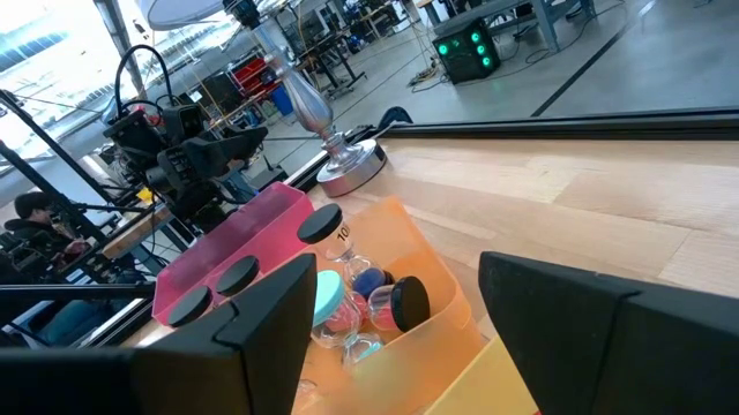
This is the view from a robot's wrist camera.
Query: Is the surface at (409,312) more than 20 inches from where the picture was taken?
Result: No
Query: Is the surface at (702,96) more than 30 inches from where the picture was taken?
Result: Yes
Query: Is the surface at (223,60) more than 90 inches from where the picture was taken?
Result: Yes
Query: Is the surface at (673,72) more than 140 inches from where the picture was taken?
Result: No
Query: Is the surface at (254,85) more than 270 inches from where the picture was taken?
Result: No
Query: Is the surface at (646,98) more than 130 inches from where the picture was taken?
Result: No
